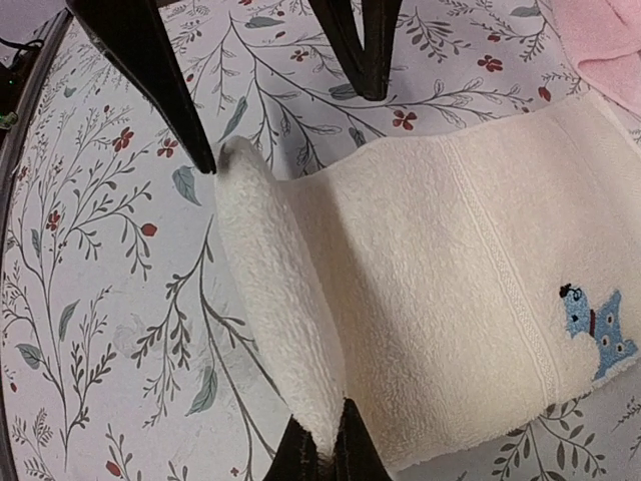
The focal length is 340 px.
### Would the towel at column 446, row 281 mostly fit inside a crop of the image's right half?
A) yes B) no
A

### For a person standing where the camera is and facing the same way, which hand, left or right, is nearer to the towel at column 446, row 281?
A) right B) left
A

